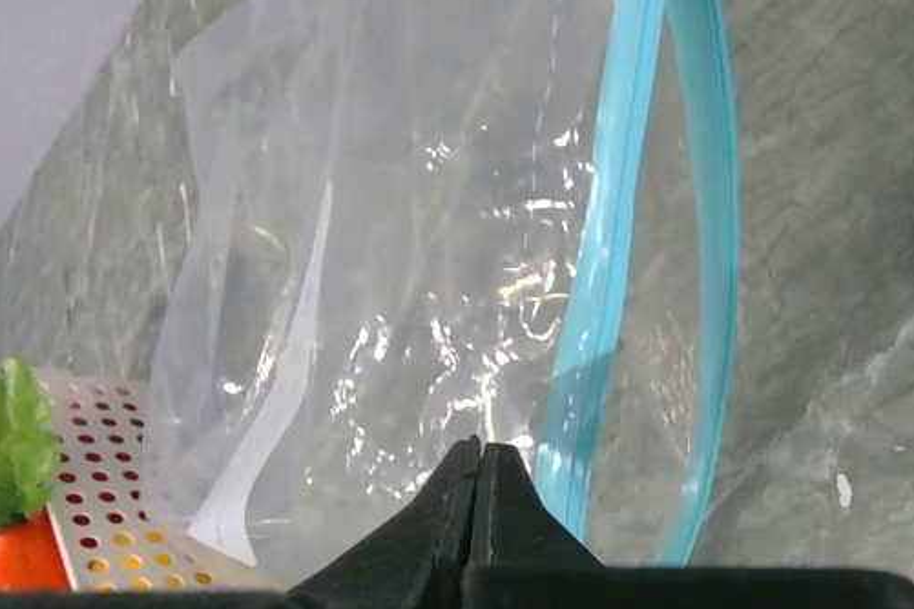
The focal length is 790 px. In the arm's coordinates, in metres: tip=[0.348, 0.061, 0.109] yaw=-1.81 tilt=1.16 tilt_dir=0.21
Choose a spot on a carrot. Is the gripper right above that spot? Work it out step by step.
Carrot: pixel (22, 564)
Where the gripper would land: (752, 452)
Gap right in the image ~ -0.334 m
Gap up in the image ~ -0.057 m
Image right, in the arm's axes = (cos(yaw), sin(yaw)) = (cos(-1.81), sin(-1.81)) = (-0.237, -0.972)
Image up, in the arm's axes = (-sin(yaw), cos(yaw)) = (0.972, -0.237)
Move = gap right * image right + gap up * image up = -0.334 * (-0.237, -0.972) + (-0.057) * (0.972, -0.237) = (0.024, 0.338) m
Goal = tip + move = (0.348, 0.061) + (0.024, 0.338) = (0.372, 0.399) m
Distance to move = sqrt(0.024**2 + 0.338**2) = 0.339 m
Lined up (within 0.02 m)? 0.339 >= 0.02, so no
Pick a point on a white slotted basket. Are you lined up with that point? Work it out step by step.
White slotted basket: pixel (130, 557)
Where the gripper would land: (752, 452)
Gap right in the image ~ -0.293 m
Gap up in the image ~ -0.052 m
Image right, in the arm's axes = (cos(yaw), sin(yaw)) = (cos(-1.81), sin(-1.81)) = (-0.237, -0.972)
Image up, in the arm's axes = (-sin(yaw), cos(yaw)) = (0.972, -0.237)
Move = gap right * image right + gap up * image up = -0.293 * (-0.237, -0.972) + (-0.052) * (0.972, -0.237) = (0.019, 0.297) m
Goal = tip + move = (0.348, 0.061) + (0.019, 0.297) = (0.367, 0.358) m
Distance to move = sqrt(0.019**2 + 0.297**2) = 0.298 m
Lined up (within 0.02 m)? 0.298 >= 0.02, so no
